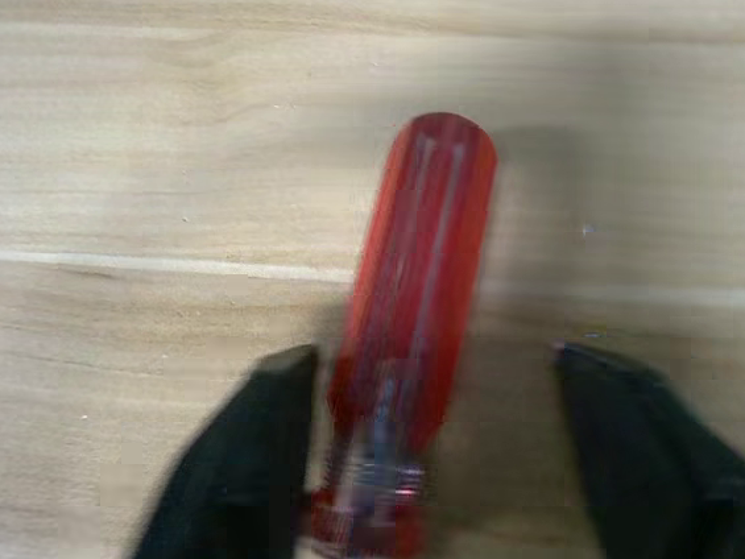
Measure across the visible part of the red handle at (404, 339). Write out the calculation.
True size: about 2.3 cm
Endpoints: (345, 327), (458, 351)
Size in the image = sqrt((458 - 345)^2 + (351 - 327)^2) = 116 px
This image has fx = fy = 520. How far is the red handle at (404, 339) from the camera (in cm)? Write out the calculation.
Distance = focal length * true size / size in the image = 520 * 2.3 / 116 = 10.3 cm
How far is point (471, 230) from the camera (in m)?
0.11
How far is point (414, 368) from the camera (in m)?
0.10
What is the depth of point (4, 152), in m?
0.15
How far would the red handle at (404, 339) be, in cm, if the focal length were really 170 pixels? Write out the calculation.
Distance = focal length * true size / size in the image = 170 * 2.3 / 116 = 3.4 cm
